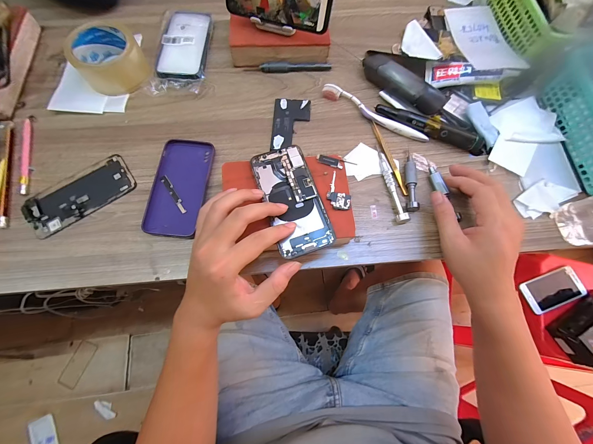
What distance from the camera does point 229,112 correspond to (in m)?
0.40

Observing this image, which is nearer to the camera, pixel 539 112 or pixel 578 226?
pixel 578 226

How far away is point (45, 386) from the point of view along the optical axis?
931 millimetres

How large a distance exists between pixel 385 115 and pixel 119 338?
3.819 feet

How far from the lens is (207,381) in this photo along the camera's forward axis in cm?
30.8

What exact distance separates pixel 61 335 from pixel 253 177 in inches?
44.52

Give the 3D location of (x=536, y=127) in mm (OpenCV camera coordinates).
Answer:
(365, -143, 379)

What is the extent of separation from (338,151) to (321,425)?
1.313 feet

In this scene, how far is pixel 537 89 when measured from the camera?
0.41 metres

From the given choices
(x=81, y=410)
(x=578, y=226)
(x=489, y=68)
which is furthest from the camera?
(x=81, y=410)

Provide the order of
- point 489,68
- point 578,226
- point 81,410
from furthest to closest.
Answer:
point 81,410 → point 489,68 → point 578,226

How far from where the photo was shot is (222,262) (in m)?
0.24

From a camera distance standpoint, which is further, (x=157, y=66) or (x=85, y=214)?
(x=157, y=66)

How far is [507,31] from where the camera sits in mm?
424

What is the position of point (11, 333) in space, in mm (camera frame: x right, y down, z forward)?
(-873, 341, 764)

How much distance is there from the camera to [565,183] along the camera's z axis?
1.196ft

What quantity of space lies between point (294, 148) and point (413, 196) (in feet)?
0.58

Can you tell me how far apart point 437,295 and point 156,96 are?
0.62 metres

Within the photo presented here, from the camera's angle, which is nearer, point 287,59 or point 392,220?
point 392,220

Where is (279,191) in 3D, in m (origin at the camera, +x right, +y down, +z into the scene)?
(-0.021, -0.038, 0.316)

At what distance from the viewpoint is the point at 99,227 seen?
0.34m

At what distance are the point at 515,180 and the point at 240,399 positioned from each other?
0.54 m

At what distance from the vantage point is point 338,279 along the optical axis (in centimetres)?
102.4
